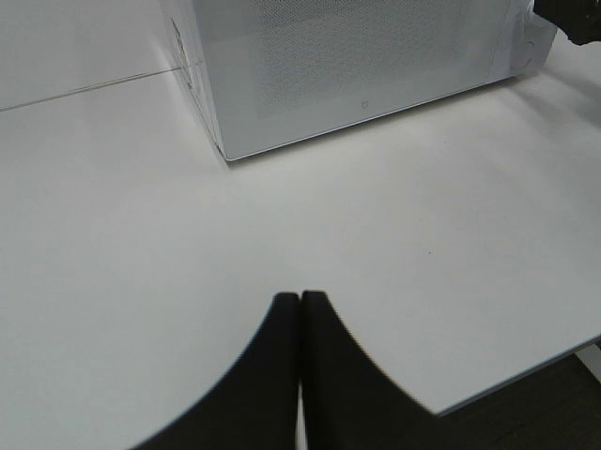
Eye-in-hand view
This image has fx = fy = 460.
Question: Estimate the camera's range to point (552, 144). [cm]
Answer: Somewhere near 45.2cm.

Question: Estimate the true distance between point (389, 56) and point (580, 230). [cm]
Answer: Best guess: 22.0cm.

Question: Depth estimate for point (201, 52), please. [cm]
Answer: Depth: 36.3cm.

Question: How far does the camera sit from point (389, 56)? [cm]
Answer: Somewhere near 42.8cm.

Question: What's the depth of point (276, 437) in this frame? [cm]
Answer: Maybe 6.0cm.

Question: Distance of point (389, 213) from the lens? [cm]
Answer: 39.7cm, roughly.

